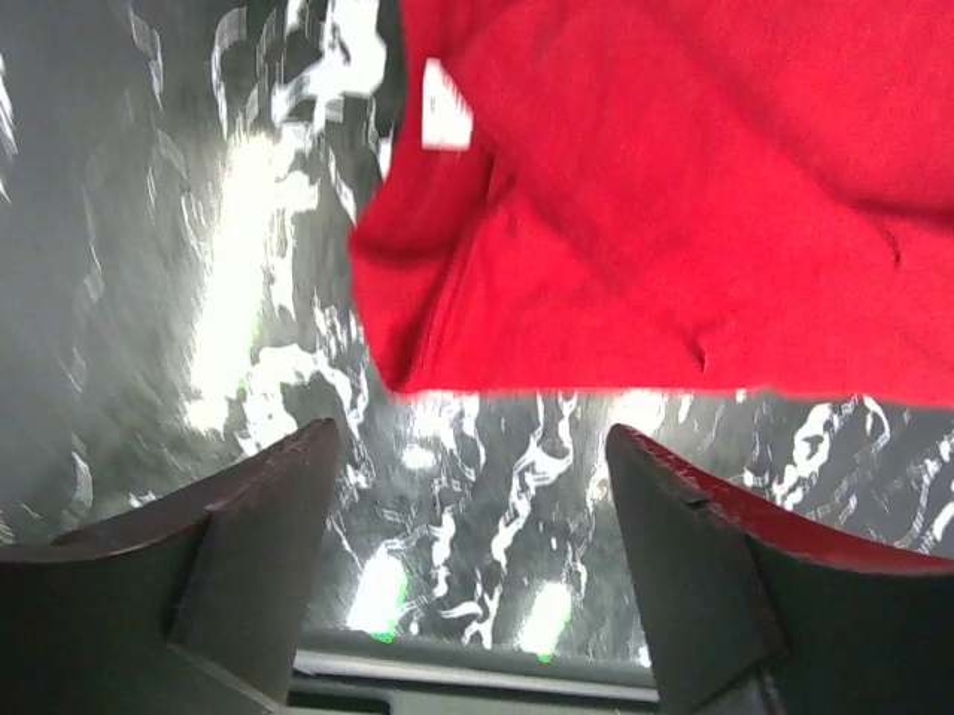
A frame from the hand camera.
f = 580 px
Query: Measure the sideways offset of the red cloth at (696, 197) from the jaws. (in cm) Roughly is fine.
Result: 10 cm right
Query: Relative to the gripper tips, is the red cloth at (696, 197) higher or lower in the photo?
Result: higher
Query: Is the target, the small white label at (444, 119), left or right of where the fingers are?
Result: left
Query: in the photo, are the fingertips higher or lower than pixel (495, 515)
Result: higher
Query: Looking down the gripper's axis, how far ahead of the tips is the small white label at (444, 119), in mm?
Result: 145 mm
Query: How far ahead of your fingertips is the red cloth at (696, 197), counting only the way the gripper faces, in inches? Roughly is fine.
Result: 6 in
